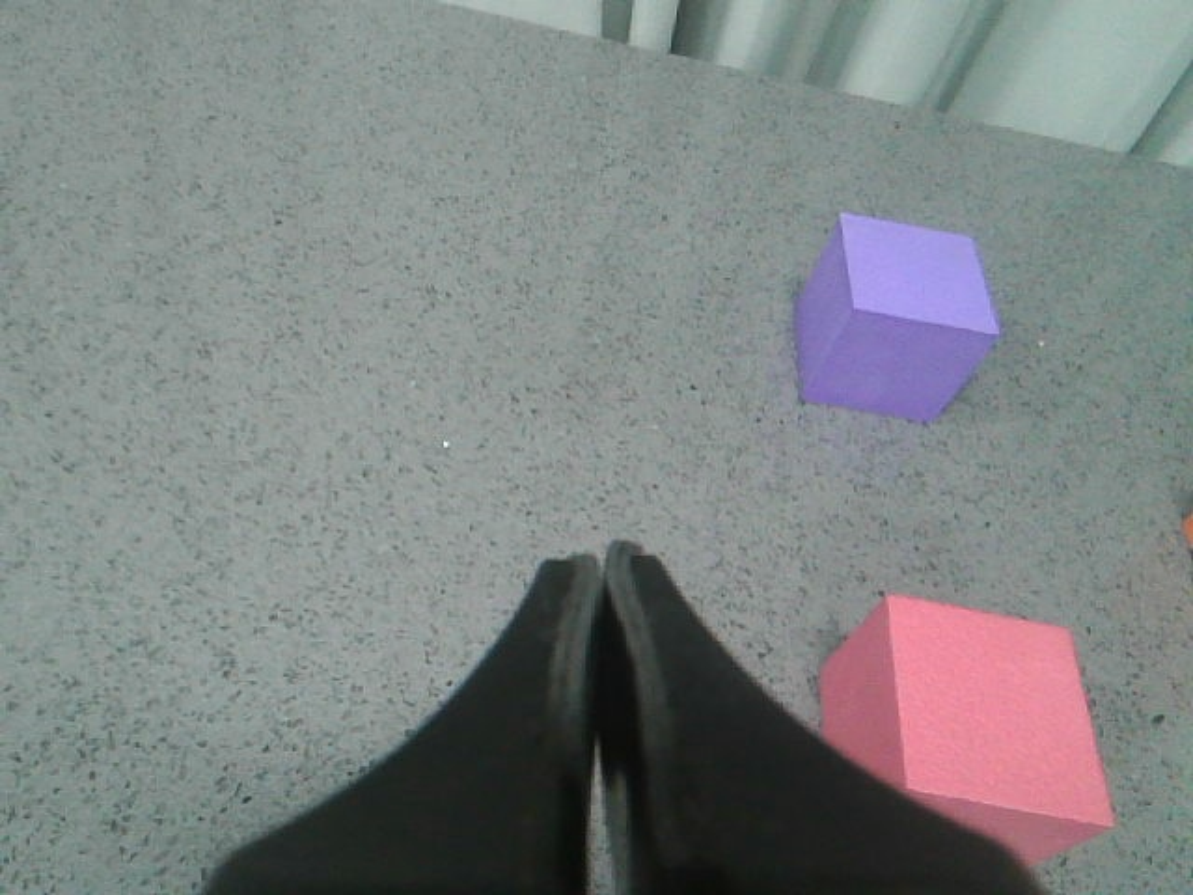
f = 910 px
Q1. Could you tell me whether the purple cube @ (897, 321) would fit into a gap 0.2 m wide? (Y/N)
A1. Y

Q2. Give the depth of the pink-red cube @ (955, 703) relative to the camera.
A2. Roughly 0.263 m

